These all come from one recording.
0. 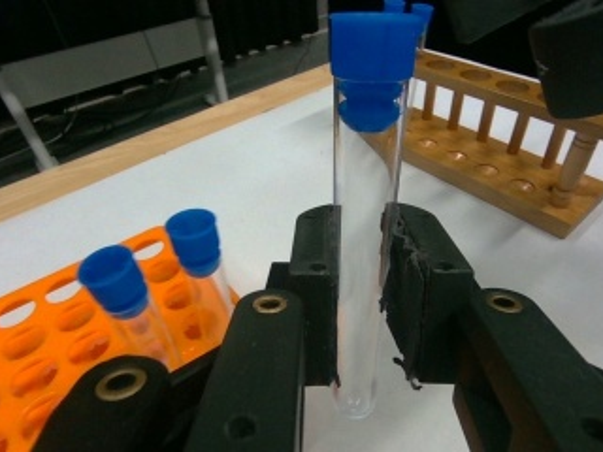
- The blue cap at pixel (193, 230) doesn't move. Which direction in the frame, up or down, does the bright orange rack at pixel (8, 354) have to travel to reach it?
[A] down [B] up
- B
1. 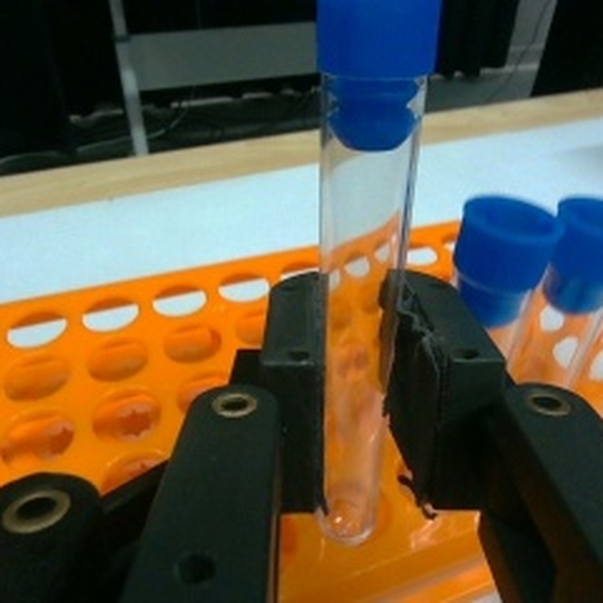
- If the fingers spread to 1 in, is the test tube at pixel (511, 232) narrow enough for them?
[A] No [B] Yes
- B
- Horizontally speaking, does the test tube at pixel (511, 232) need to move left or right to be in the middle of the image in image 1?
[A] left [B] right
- A
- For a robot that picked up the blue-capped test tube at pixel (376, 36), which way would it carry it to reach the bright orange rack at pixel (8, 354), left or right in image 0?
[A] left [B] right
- A
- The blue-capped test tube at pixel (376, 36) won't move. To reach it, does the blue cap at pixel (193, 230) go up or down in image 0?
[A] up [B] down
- A
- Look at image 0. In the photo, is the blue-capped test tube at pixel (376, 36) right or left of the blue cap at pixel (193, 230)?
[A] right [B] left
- A
